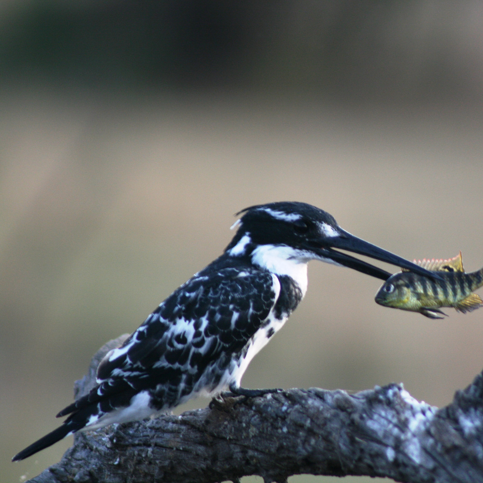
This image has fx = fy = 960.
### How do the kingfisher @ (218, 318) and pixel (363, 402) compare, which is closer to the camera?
Pixel (363, 402).

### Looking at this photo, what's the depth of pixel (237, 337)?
48.0 centimetres.

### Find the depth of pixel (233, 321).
47.8 centimetres.

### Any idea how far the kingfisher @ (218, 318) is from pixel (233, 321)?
0.8 centimetres.

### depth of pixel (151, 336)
48.0 centimetres.

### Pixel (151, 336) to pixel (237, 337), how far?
4.3 centimetres.

